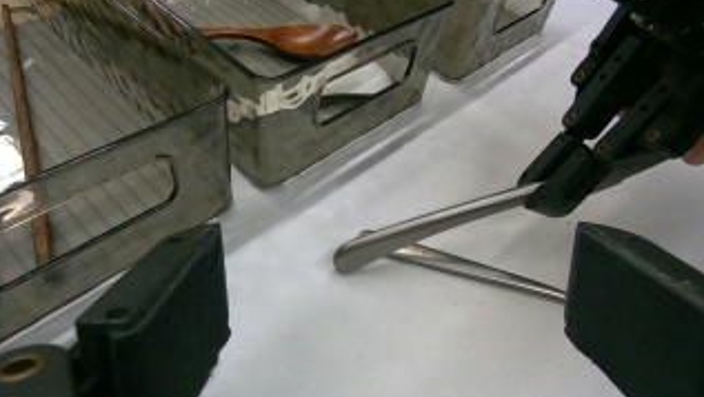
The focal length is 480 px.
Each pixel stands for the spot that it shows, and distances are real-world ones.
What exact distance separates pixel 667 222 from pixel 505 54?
0.634ft

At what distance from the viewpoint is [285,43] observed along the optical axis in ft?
1.167

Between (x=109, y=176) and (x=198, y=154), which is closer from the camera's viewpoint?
(x=109, y=176)

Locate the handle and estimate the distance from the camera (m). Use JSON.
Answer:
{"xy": [434, 225], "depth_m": 0.244}

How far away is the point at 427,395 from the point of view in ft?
0.694

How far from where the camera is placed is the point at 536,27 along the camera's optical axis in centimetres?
43.9

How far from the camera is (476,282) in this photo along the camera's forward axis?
256 mm

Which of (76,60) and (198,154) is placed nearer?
(198,154)

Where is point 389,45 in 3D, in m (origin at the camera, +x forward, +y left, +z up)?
(0.273, -0.021, 0.086)

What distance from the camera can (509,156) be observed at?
32.9cm

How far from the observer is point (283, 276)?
243 mm

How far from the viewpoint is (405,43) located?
0.286m

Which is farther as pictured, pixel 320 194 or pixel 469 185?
pixel 469 185

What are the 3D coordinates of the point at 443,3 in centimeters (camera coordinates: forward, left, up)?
(30.8, -5.8, 12.3)

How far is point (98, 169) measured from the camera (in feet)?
0.602

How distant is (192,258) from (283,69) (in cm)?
29.3

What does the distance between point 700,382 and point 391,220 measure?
21.2cm

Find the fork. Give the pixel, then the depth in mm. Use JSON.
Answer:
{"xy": [478, 271], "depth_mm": 258}

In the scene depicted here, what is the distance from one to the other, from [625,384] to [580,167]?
0.555ft
